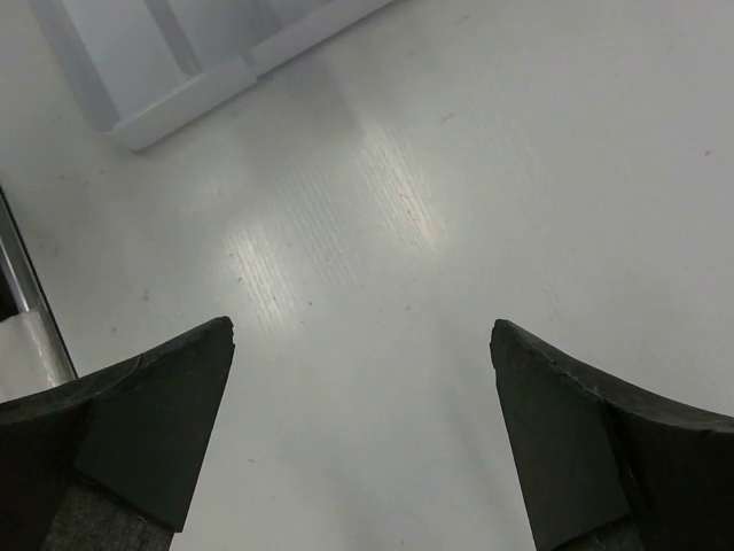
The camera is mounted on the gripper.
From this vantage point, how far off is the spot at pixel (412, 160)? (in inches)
Approx. 14.7 inches.
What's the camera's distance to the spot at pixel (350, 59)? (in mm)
Approx. 383 millimetres.
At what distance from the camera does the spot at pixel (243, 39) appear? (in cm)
Approx. 38.8 centimetres.
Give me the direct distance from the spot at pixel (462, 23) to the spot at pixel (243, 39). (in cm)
Approx. 18.9 centimetres.
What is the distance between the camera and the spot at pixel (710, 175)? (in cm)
Approx. 35.2 centimetres.
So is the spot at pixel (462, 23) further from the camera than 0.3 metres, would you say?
Yes.
